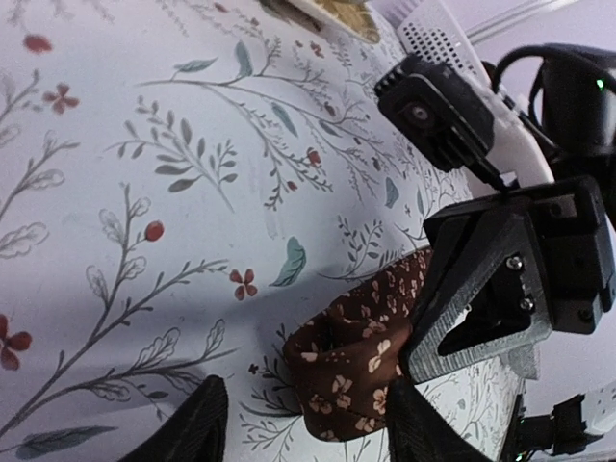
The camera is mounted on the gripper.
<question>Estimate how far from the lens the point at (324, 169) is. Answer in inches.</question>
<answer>7.2 in, roughly.</answer>
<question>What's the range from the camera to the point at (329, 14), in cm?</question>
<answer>About 17.9 cm.</answer>
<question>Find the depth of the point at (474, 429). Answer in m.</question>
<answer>I'd say 0.262 m.</answer>
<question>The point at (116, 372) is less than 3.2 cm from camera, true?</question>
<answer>No</answer>
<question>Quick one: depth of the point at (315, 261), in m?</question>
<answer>It's 0.153 m away.</answer>
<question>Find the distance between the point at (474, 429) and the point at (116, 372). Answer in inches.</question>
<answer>It's about 13.4 in.</answer>
